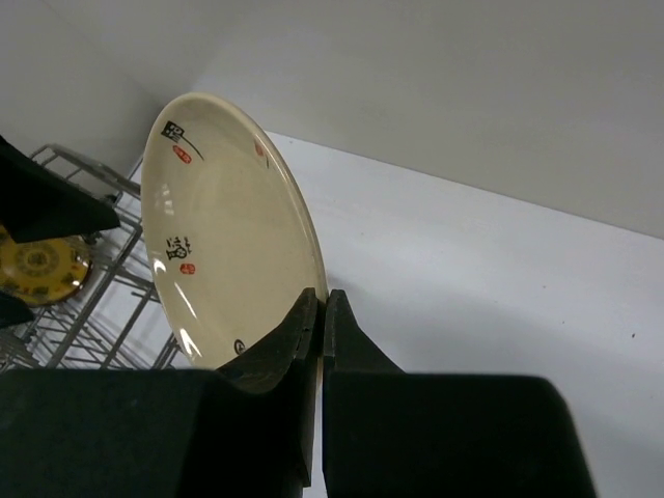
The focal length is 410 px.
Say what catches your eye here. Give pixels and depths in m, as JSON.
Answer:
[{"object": "plate", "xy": [228, 249], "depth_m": 0.206}]

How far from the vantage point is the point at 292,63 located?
1.420 feet

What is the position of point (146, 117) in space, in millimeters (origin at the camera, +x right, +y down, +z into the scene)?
(-377, -249, 784)

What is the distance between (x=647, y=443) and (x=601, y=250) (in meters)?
0.17

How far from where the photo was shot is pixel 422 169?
505 mm

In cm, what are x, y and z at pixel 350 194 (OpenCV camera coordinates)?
(1.2, -6.9, 54.4)

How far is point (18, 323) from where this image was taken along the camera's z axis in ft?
0.59

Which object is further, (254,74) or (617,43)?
(254,74)

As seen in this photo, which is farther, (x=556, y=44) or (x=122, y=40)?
(x=122, y=40)

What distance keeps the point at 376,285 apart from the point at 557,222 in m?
0.21

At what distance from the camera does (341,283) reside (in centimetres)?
49.8

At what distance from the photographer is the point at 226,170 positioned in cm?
19.0

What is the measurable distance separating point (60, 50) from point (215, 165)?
64.9cm

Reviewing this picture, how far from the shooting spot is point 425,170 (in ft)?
1.66

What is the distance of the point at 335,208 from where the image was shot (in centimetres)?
54.4

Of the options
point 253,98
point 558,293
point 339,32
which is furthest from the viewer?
point 253,98

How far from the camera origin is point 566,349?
1.260 feet

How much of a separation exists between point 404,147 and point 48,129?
588 mm
